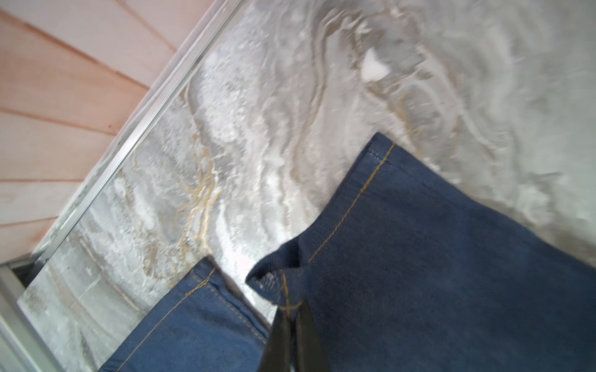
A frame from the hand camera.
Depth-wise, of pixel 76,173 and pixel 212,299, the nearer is pixel 212,299.
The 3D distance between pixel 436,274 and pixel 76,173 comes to 37.0 cm.
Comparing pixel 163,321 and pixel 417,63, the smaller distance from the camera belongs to pixel 417,63.
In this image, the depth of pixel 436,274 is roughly 14.7 cm.
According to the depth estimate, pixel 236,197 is 17.3 cm from the camera.
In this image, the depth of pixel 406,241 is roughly 15.0 cm.
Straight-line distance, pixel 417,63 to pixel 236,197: 16.2 cm.
